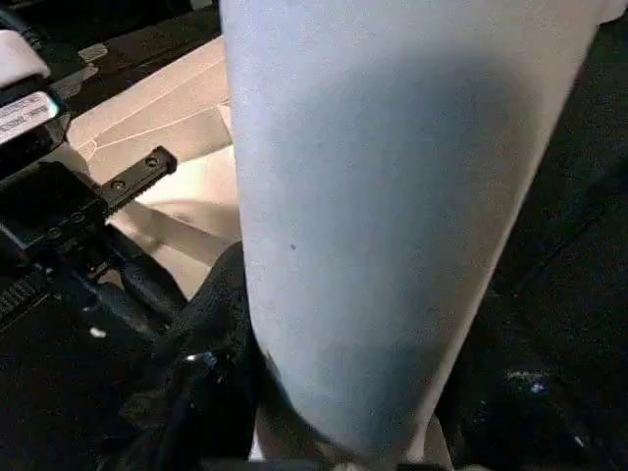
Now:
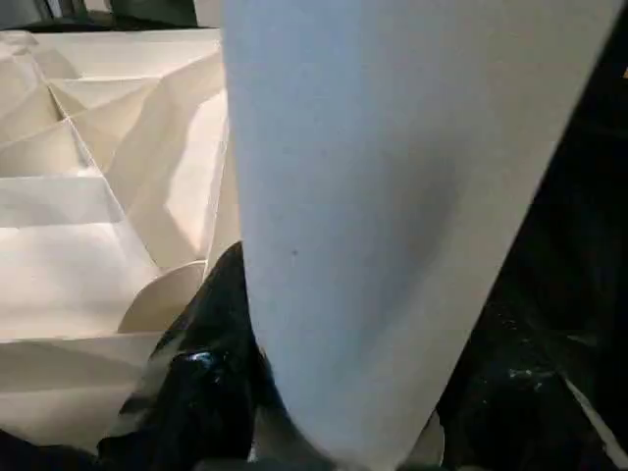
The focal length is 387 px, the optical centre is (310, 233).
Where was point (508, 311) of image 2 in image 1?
on the gripper
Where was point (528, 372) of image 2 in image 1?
on the gripper
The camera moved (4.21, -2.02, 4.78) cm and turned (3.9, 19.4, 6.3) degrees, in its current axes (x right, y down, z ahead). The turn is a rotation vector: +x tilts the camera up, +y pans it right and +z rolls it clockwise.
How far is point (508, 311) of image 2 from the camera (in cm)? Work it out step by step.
In image 1: it moves with the camera, so can't triangulate
Depth by eye: about 7.8 cm
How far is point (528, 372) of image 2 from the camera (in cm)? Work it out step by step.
In image 1: it moves with the camera, so can't triangulate
Depth by eye: about 6.5 cm
